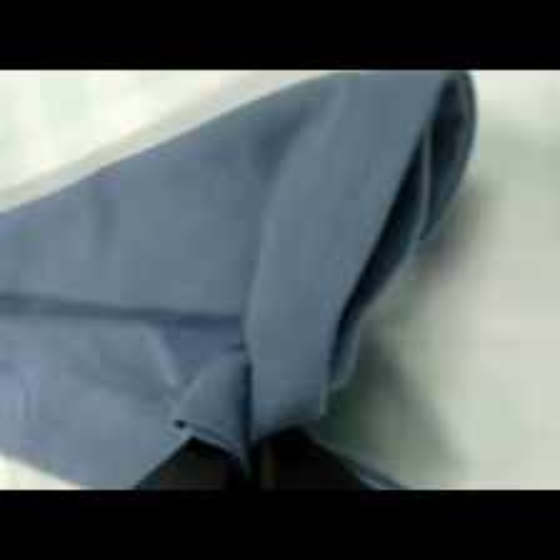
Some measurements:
How long would a straight line from point (501, 306) to point (518, 471) be?
[A] 3 centimetres
[B] 6 centimetres
[B] 6 centimetres
Point (513, 361) is how far from the camera?
[A] 35 centimetres
[B] 66 centimetres
[C] 18 centimetres
[D] 9 centimetres
[C] 18 centimetres
camera distance: point (501, 306) less than point (403, 466)?
[A] Yes
[B] No
[A] Yes
Camera-to-point (488, 431) range?
[A] 19 centimetres
[B] 34 centimetres
[A] 19 centimetres
How far does point (513, 361) sit from point (523, 476)?
[A] 8 centimetres
[B] 16 centimetres
[C] 4 centimetres
[C] 4 centimetres
Roughly how far is point (403, 466) from point (516, 458) in the actual scene?
[A] 4 centimetres
[B] 2 centimetres
[C] 6 centimetres
[A] 4 centimetres
